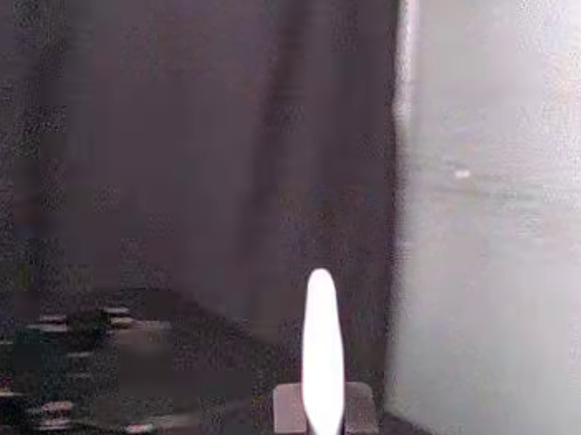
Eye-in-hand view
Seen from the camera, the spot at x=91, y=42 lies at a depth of 768 mm.
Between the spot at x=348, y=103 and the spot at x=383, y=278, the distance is 251 mm.
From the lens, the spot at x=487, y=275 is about 854 mm away.
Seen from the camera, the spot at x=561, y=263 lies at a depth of 775 mm.
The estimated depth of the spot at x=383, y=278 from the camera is 931 mm.
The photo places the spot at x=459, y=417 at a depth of 907 mm.
